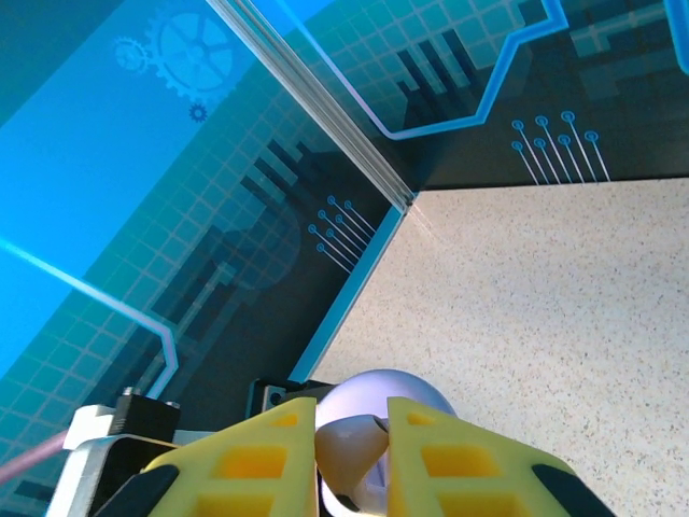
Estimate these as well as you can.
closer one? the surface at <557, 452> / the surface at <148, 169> surface at <557, 452>
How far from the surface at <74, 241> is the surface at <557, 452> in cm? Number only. 69.0
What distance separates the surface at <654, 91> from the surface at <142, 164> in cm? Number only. 69.4
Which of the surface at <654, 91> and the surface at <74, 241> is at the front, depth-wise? surface at <654, 91>
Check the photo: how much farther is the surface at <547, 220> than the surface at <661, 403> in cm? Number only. 22.5
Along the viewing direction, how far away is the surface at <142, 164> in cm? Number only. 65.8
